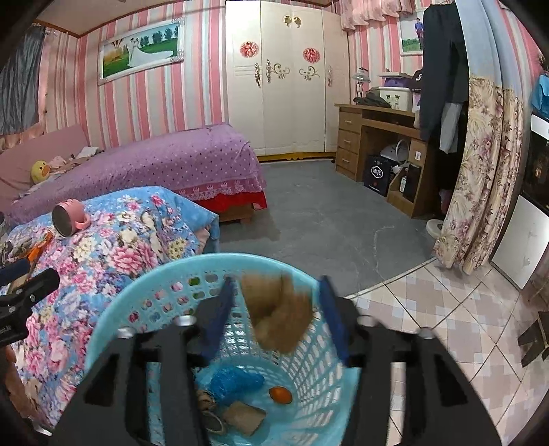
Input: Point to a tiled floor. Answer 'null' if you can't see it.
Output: (446, 308)
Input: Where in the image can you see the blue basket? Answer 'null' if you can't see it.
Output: (144, 294)
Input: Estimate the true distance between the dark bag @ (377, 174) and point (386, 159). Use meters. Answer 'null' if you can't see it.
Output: 0.16
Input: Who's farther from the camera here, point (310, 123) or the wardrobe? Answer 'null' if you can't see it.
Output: point (310, 123)
